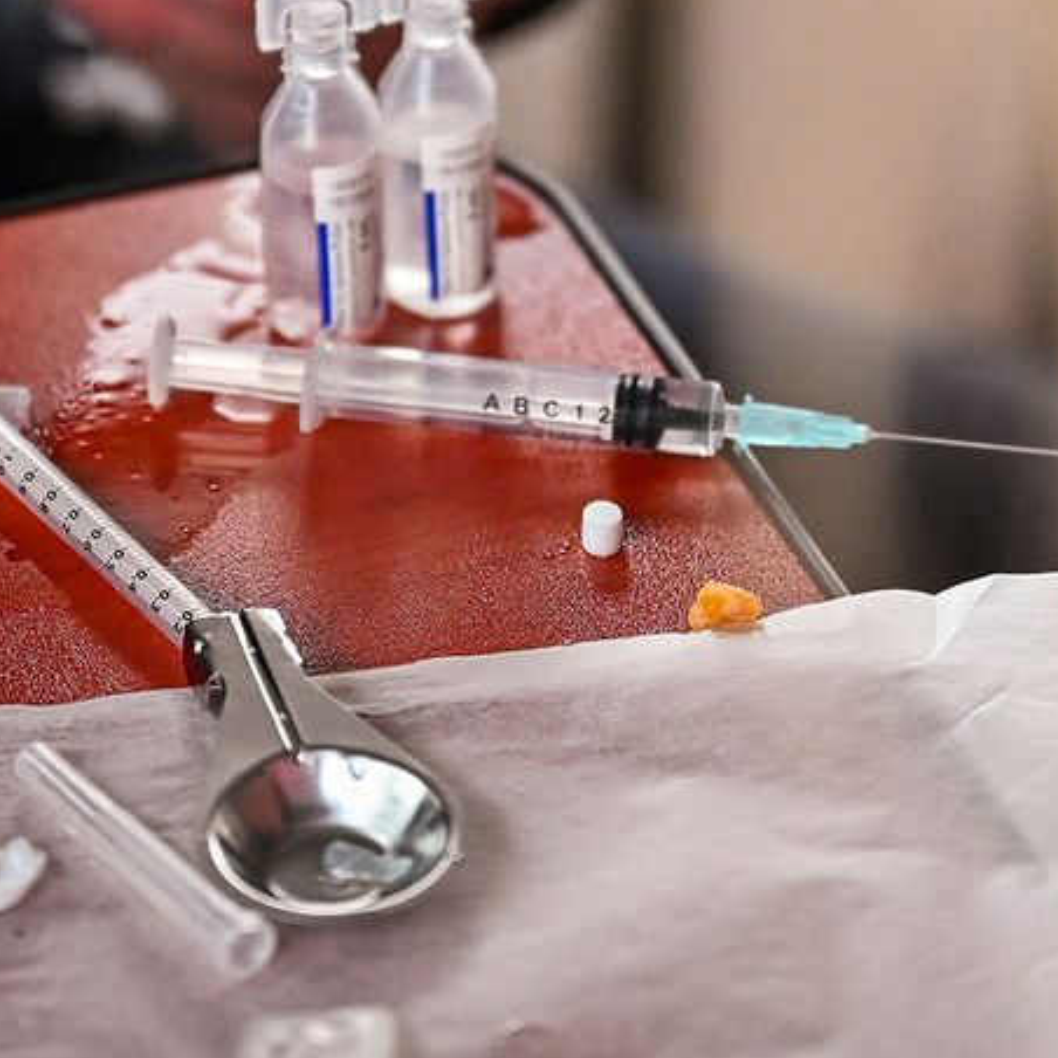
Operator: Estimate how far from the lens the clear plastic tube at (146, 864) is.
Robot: About 17.0 inches
